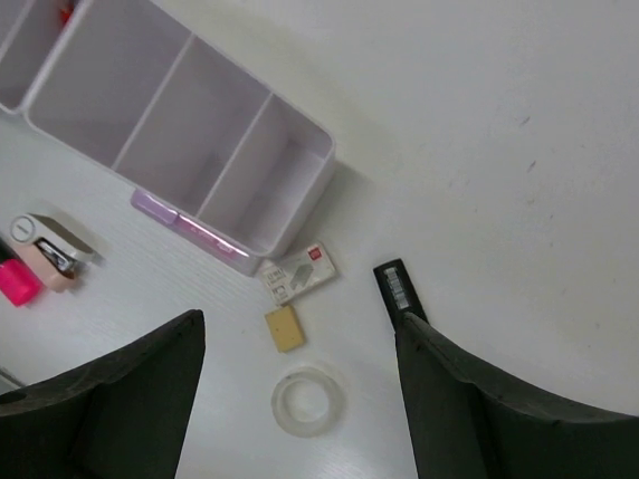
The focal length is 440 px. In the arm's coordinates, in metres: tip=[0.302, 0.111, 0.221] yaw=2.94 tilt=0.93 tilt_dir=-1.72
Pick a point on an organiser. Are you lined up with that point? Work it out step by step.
Organiser: pixel (129, 88)
Going straight down, the gripper lands at: (329, 302)
Error right in the image ≈ -0.125 m
Error up in the image ≈ 0.140 m
Image right, in the arm's axes = (cos(yaw), sin(yaw)) = (cos(2.94), sin(2.94)) = (-0.980, 0.200)
Image up, in the arm's axes = (-sin(yaw), cos(yaw)) = (-0.200, -0.980)
Move = error right × image right + error up × image up = -0.125 × (-0.980, 0.200) + 0.140 × (-0.200, -0.980) = (0.095, -0.162) m
Goal = tip + move = (0.302, 0.111) + (0.095, -0.162) = (0.397, -0.051) m
Distance to move = √(0.095² + (-0.162)²) = 0.188 m
Lined up (within 0.02 m)? 0.188 ≥ 0.02, so no
